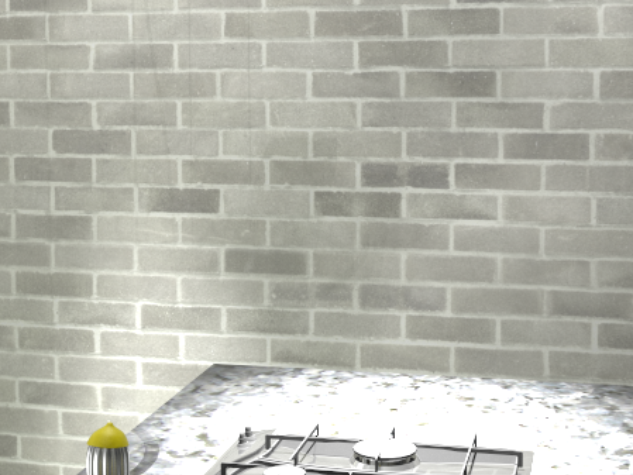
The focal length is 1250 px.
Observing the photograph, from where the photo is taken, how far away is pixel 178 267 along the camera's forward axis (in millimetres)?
3761

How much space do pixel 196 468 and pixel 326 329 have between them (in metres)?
1.67

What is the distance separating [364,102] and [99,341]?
111 centimetres

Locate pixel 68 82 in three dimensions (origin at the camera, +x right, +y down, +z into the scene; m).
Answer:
(-0.75, -0.47, 3.75)

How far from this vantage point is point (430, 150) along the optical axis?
354 centimetres

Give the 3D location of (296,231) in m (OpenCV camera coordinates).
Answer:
(-0.06, -0.02, 3.66)

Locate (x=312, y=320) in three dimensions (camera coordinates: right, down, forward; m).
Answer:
(-0.01, 0.24, 3.69)

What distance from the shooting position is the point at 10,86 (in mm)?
3797

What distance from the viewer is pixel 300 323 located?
370 cm

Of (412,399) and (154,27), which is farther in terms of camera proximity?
(154,27)

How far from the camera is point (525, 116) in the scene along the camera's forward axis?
137 inches

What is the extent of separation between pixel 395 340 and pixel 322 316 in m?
0.22

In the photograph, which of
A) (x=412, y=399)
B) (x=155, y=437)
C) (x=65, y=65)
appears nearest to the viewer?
(x=155, y=437)

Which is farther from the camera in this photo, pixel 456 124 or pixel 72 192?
pixel 72 192

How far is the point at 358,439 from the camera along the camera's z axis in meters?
2.13

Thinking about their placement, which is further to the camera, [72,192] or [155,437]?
[72,192]

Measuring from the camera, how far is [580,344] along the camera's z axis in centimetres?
353

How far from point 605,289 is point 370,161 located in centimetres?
74

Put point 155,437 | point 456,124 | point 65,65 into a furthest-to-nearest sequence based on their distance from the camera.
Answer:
point 65,65 > point 456,124 > point 155,437

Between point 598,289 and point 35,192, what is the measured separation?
5.58 ft

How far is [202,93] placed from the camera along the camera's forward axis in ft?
12.0

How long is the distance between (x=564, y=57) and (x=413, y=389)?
4.32 ft

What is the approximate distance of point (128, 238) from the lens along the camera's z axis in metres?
3.78
